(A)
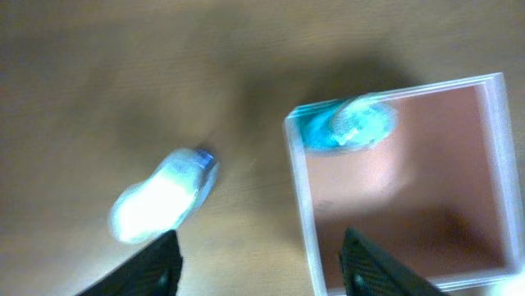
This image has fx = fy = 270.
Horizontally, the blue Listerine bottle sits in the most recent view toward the left.
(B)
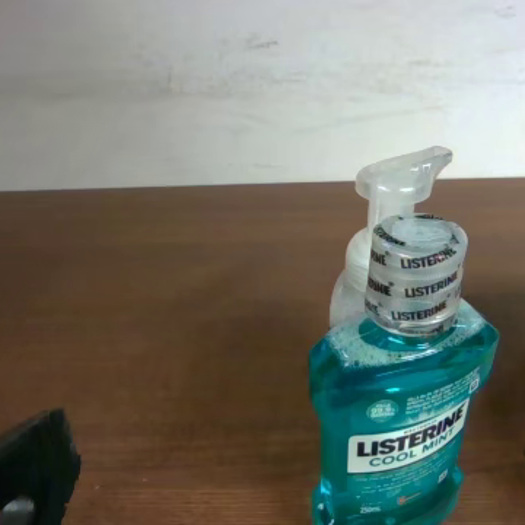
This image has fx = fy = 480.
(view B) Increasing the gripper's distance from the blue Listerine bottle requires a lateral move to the left.
